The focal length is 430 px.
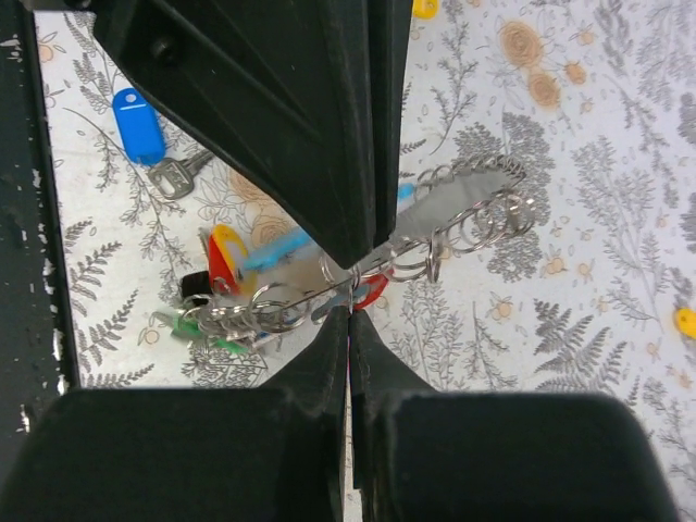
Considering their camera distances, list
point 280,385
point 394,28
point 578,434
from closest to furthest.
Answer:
1. point 578,434
2. point 280,385
3. point 394,28

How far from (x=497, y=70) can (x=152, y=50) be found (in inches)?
11.51

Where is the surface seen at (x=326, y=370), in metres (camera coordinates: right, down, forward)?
(-0.005, 0.022, 0.089)

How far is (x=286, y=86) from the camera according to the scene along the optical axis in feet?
0.316

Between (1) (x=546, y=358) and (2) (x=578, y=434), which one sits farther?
(1) (x=546, y=358)

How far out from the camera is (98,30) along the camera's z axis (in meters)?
0.099

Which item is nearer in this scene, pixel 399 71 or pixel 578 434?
pixel 578 434

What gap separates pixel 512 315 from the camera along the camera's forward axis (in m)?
0.305

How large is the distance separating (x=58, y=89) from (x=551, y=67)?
35.1 centimetres

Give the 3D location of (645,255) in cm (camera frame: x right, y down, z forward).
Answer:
(24.2, -0.9, 34.7)

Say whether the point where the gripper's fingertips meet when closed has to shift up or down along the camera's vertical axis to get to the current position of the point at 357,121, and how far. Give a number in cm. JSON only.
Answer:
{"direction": "up", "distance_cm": 5.1}

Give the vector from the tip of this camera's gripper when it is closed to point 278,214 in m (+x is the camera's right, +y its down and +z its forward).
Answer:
(-0.045, -0.050, 0.117)

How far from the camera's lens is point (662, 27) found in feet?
1.262

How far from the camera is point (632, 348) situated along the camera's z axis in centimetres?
33.2

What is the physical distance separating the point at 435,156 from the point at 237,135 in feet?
0.707

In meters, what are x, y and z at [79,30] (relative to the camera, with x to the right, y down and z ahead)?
(-0.160, -0.138, 0.247)

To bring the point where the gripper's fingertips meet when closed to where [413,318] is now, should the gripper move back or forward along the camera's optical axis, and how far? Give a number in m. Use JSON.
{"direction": "forward", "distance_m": 0.134}

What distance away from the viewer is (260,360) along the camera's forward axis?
253 millimetres

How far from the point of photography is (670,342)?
34.3cm

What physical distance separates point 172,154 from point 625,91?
370 mm

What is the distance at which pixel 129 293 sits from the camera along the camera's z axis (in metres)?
0.238

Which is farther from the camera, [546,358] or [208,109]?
[546,358]

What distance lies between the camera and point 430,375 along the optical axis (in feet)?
0.925

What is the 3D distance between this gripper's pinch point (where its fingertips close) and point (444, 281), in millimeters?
157

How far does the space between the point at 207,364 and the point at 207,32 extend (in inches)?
7.52

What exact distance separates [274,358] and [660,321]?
0.310m

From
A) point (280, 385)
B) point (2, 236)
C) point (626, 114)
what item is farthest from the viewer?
point (626, 114)
